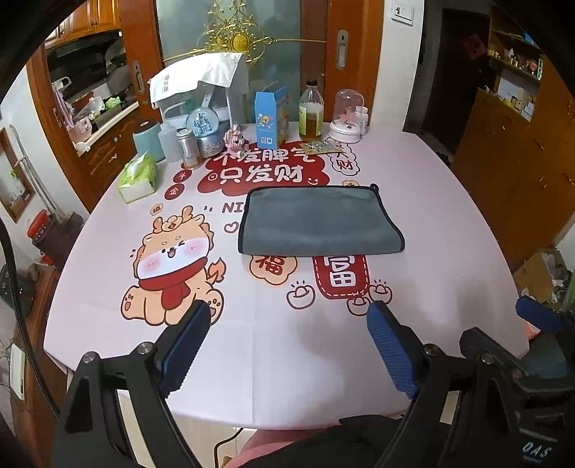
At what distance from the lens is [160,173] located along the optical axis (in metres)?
0.573

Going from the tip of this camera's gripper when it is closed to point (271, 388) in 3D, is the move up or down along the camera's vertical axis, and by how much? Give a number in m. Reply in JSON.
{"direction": "down", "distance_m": 0.163}

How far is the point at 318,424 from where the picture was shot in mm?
222

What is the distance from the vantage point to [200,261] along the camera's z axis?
1.255ft

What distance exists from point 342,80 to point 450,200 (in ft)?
1.845

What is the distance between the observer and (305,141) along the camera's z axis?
64.3 cm

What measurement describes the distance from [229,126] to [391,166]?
52.8 centimetres

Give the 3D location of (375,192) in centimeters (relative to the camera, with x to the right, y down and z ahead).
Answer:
(21.0, -12.0, 47.9)

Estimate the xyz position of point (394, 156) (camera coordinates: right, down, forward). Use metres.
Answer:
(0.348, -0.282, 0.610)

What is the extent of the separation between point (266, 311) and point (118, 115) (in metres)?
1.958

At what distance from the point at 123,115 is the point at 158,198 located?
1.551 m

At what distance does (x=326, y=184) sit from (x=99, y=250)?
59.1cm

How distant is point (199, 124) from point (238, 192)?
0.263m

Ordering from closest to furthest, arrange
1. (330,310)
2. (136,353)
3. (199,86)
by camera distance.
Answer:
(136,353) < (330,310) < (199,86)

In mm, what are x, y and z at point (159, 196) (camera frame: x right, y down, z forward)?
(-333, -126, 505)

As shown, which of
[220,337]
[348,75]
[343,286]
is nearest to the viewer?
[220,337]

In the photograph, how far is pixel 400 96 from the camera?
2.108 ft

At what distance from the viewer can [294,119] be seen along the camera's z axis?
0.775 meters

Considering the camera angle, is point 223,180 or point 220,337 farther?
point 223,180

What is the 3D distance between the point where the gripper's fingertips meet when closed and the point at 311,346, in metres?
0.202

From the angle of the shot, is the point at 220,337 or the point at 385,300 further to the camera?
the point at 385,300

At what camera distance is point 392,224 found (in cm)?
40.3

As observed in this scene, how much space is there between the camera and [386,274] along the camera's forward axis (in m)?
0.360

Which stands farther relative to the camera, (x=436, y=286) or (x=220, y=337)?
(x=436, y=286)

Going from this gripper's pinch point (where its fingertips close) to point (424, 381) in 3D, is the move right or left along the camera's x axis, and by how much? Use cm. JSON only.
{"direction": "right", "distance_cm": 4.8}

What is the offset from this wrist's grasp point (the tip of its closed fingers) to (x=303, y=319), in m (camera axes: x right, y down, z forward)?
(0.027, 0.078, 0.188)

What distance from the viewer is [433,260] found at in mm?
372
